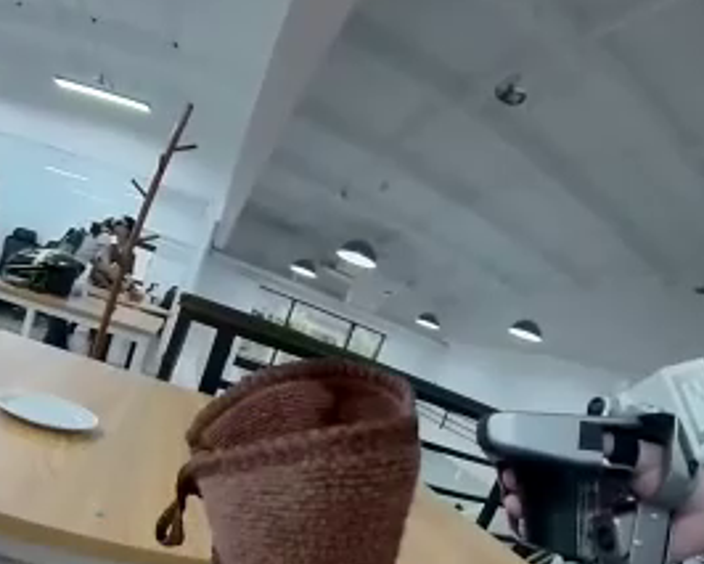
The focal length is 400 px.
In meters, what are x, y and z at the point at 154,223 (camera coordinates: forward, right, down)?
(5.329, -2.748, -0.914)

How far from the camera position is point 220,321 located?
119.8 centimetres

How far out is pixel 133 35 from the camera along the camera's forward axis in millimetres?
4033

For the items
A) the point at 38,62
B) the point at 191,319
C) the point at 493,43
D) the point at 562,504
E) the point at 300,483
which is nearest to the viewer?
the point at 300,483

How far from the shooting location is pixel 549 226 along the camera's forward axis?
494.2cm

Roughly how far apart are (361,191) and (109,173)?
352.9 centimetres

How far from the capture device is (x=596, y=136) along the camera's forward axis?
3374mm

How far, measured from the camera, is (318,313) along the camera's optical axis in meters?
6.14

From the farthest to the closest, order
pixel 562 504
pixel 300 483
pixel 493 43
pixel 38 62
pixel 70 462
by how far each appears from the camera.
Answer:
pixel 38 62, pixel 493 43, pixel 70 462, pixel 562 504, pixel 300 483

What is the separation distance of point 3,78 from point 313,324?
5742mm

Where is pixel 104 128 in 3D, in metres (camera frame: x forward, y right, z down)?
(5.004, -3.357, -2.309)

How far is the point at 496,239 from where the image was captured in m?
5.69

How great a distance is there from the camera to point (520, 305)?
19.679 feet

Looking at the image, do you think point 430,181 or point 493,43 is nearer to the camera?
point 493,43

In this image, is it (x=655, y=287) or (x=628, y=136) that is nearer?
(x=628, y=136)

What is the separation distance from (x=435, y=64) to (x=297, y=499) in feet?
12.86

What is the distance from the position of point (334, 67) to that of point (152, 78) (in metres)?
2.69

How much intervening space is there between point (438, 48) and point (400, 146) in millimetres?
1483

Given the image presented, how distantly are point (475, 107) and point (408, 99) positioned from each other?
0.63 metres

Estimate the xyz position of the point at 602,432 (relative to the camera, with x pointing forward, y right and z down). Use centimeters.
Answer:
(22.2, 16.1, 8.8)

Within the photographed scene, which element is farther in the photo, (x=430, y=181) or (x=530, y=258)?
(x=530, y=258)

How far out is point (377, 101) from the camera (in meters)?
4.08

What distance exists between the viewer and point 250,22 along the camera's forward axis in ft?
12.05
